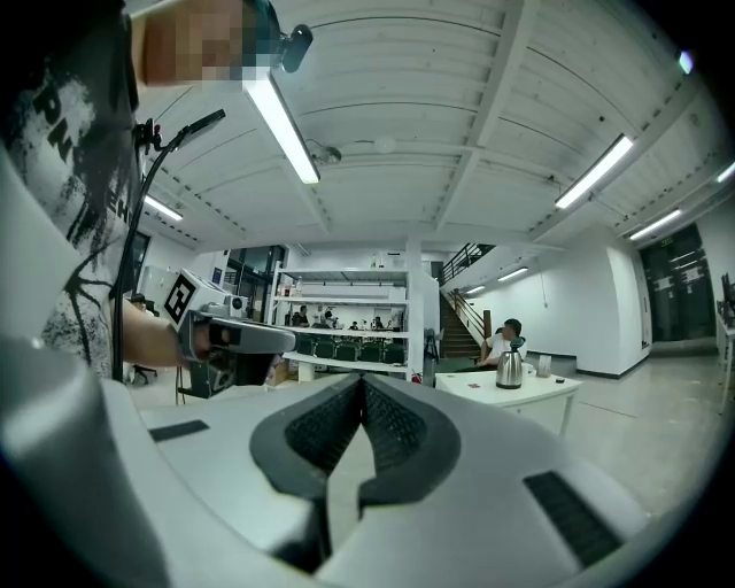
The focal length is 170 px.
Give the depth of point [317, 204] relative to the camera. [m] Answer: 2.39 m
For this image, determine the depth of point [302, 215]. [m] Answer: 2.77 m
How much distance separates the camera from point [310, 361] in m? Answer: 2.11 m
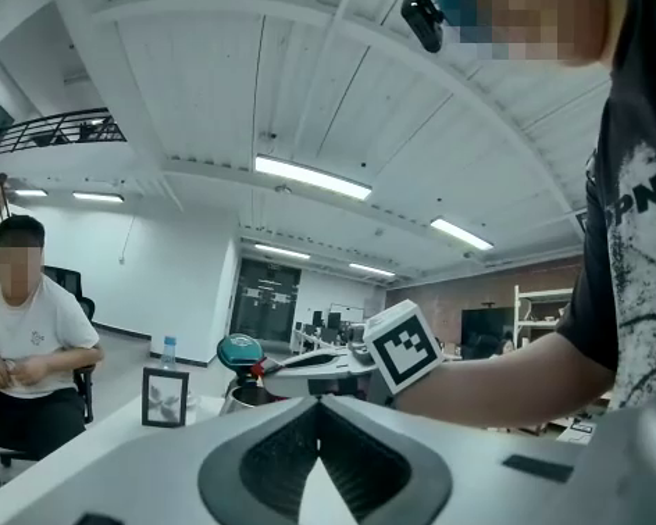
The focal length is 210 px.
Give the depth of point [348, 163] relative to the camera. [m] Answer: 2.37 m
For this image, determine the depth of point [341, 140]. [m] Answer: 2.07 m
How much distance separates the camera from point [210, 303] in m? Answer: 3.26 m
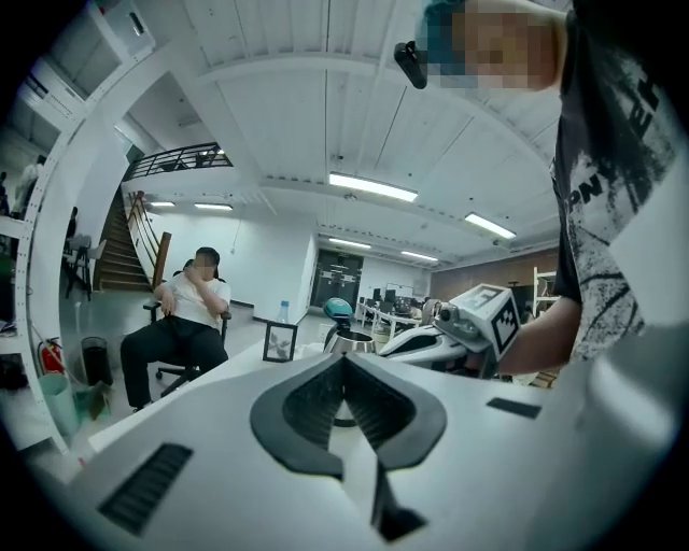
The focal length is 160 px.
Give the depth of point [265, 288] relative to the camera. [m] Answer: 3.69 m
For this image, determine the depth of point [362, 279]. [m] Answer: 4.62 m
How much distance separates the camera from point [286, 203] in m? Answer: 3.57 m
